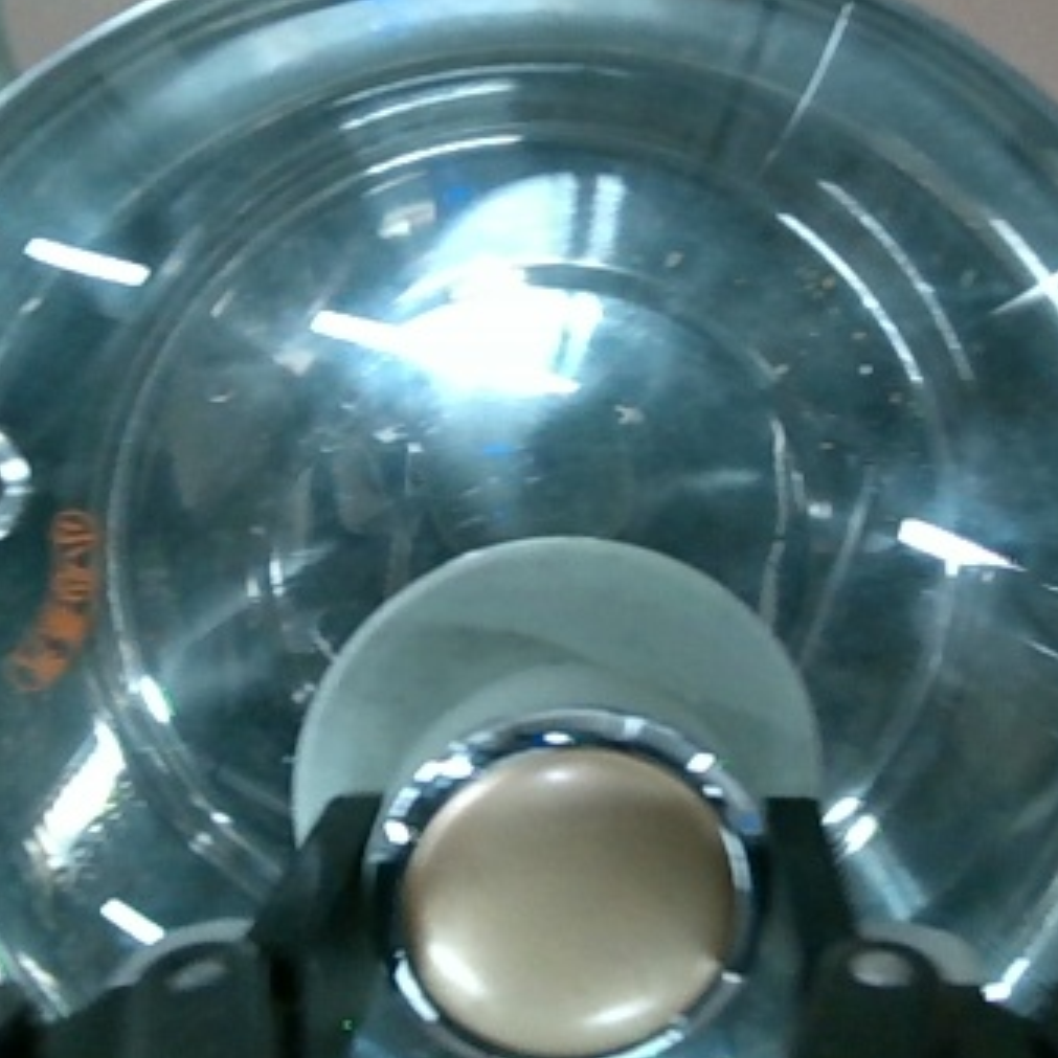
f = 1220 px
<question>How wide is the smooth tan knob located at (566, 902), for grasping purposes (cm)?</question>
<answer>3.6 cm</answer>
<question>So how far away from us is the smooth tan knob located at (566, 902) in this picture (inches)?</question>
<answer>5.3 in</answer>
